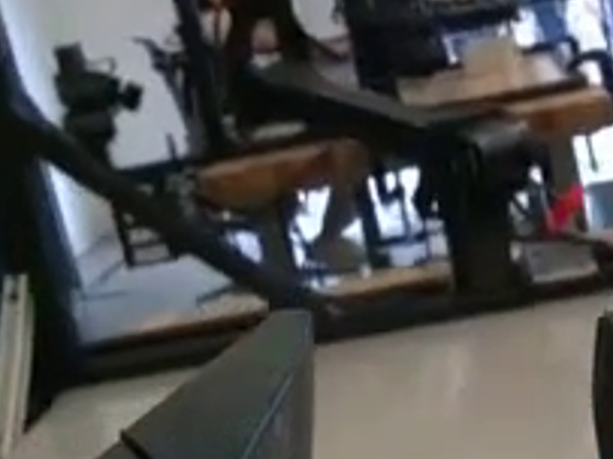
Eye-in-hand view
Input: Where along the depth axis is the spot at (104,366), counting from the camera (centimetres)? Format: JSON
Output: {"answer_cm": 87.9}
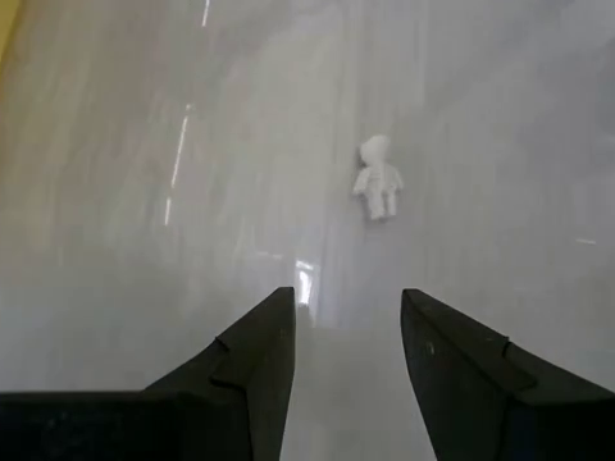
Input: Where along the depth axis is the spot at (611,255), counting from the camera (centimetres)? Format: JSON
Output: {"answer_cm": 19.9}
